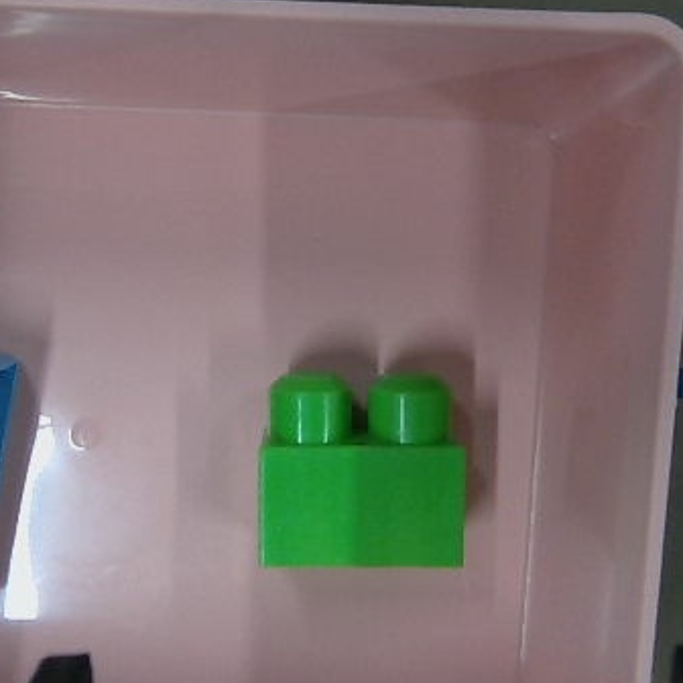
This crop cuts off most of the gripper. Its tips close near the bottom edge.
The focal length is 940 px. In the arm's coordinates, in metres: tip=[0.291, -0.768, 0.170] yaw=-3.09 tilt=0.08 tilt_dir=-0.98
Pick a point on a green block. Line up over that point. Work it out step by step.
Green block: pixel (373, 499)
Where the gripper would land: (366, 513)
Error right in the image: about 0.002 m
Error up in the image: about 0.004 m
Image right, in the arm's axes = (cos(yaw), sin(yaw)) = (cos(-3.09), sin(-3.09)) = (-0.999, -0.052)
Image up, in the arm's axes = (-sin(yaw), cos(yaw)) = (0.052, -0.999)
Move = error right * image right + error up * image up = 0.002 * (-0.999, -0.052) + 0.004 * (0.052, -0.999) = (-0.002, -0.004) m
Target = tip + move = (0.291, -0.768) + (-0.002, -0.004) = (0.289, -0.772) m
Length of the move = sqrt((-0.002)^2 + (-0.004)^2) = 0.004 m
Lined up before the move (within 0.02 m)? 0.004 < 0.02, so yes
